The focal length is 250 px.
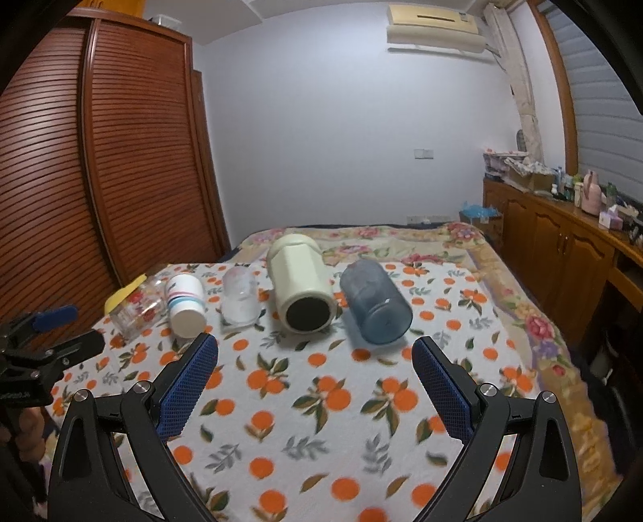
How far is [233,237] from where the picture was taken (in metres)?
2.570

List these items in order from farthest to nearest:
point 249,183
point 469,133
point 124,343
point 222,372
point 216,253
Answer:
point 249,183 > point 469,133 > point 216,253 > point 124,343 > point 222,372

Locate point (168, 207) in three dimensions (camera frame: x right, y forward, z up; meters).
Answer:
(-0.697, 1.009, 0.280)

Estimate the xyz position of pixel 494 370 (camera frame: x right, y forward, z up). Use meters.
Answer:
(0.195, 0.197, -0.113)

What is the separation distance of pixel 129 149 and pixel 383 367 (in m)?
1.135

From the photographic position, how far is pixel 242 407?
209 mm

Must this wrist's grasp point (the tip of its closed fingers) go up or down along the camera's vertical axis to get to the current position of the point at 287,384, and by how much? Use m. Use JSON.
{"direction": "down", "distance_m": 0.086}

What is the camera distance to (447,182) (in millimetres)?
1890

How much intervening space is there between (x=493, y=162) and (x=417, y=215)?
890mm

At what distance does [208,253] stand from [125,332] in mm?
1103

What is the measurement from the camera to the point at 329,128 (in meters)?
1.893

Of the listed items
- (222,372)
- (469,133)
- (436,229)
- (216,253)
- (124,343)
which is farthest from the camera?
(469,133)

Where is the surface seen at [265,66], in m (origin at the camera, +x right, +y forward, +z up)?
(-0.453, 1.686, 1.828)

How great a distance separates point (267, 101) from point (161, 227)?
1.603m

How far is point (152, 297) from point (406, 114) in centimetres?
217.6

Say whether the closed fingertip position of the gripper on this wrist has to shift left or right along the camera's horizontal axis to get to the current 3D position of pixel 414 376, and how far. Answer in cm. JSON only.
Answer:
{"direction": "right", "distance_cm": 10.1}

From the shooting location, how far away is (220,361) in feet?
0.879

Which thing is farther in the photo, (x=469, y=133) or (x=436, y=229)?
(x=469, y=133)

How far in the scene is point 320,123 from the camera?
6.192 feet

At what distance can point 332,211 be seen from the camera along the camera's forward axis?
2.239 m

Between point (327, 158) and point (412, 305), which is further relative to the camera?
point (327, 158)

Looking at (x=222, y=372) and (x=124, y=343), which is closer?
(x=222, y=372)

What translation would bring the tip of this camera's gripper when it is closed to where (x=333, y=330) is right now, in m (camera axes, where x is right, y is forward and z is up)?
(0.023, 0.175, -0.044)

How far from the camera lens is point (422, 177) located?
1.931 m

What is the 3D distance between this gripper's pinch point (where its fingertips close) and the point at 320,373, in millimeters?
139

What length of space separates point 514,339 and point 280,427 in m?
0.676

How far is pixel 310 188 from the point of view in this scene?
7.147 feet
